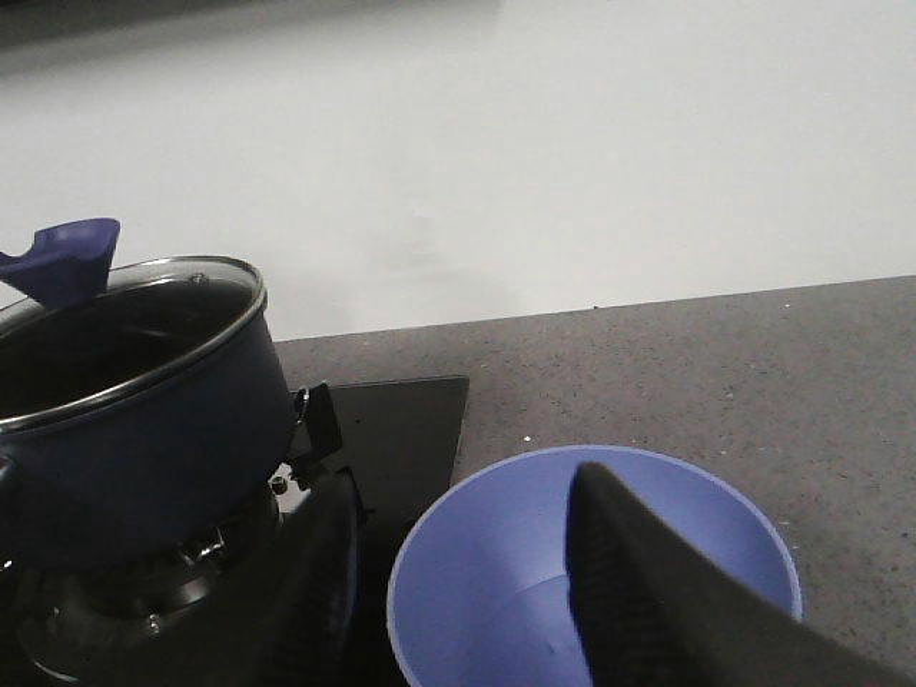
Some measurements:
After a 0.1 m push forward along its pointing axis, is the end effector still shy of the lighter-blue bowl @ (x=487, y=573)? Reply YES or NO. YES.
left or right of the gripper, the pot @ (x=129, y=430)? Left.
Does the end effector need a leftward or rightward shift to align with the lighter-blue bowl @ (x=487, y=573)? Right.
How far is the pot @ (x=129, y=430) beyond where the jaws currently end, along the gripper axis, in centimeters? 16.7 cm.
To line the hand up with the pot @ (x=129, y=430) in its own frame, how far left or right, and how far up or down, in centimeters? Left by 13.9 cm and down by 7.4 cm.
